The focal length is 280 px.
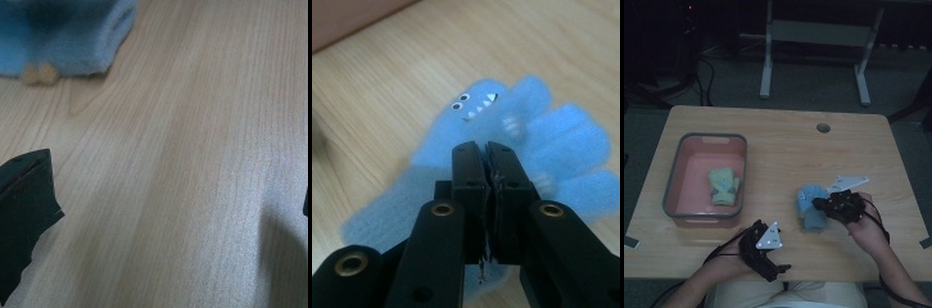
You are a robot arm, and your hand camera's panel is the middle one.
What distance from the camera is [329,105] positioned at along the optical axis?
0.683ft

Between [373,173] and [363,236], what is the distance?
0.042m

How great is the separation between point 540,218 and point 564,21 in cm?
24.9

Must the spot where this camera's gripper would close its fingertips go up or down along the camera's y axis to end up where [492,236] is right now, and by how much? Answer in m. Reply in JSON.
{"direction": "down", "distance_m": 0.018}

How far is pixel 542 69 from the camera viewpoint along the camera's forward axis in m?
0.233

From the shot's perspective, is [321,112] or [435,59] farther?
[435,59]

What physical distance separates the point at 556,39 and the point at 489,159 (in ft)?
0.627

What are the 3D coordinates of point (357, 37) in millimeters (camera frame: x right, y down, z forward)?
(-97, -104, 244)

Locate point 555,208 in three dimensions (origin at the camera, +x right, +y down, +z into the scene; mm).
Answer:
(24, 14, 75)

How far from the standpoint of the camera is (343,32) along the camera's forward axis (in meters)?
0.237

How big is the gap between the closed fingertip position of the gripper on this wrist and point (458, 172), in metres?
0.025

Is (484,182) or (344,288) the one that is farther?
(484,182)

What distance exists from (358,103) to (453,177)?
0.506 feet

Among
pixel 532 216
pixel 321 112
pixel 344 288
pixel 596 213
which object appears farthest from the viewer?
pixel 321 112

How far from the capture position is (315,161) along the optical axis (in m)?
0.186

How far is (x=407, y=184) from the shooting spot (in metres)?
0.172

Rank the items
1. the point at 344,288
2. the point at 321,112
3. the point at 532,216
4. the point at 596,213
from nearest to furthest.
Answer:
1. the point at 344,288
2. the point at 532,216
3. the point at 596,213
4. the point at 321,112

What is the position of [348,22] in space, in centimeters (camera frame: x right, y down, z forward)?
(-10.0, -11.2, 23.2)

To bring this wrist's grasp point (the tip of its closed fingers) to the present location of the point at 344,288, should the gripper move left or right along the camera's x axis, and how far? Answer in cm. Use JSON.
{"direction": "left", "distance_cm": 2.6}

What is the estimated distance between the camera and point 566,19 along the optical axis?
264 millimetres

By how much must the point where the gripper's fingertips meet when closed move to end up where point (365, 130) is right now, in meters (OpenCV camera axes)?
(-0.077, -0.024, 0.087)

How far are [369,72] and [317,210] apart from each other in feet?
0.385

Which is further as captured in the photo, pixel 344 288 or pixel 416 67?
pixel 416 67

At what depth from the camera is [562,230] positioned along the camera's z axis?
0.216 feet

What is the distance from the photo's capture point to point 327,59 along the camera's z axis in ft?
0.755

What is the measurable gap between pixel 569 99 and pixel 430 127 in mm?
109

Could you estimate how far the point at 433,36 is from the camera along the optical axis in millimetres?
248
